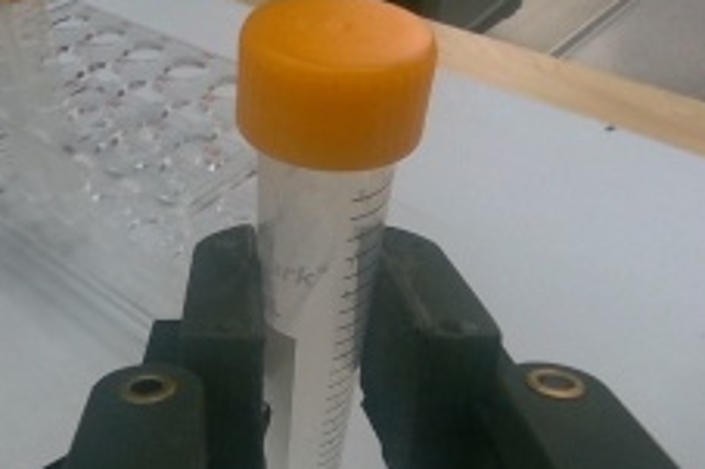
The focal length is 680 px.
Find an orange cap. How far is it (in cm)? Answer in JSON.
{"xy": [340, 51], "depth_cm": 5.9}
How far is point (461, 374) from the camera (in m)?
0.075
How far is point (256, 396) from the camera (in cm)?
7.5
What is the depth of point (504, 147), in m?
0.342
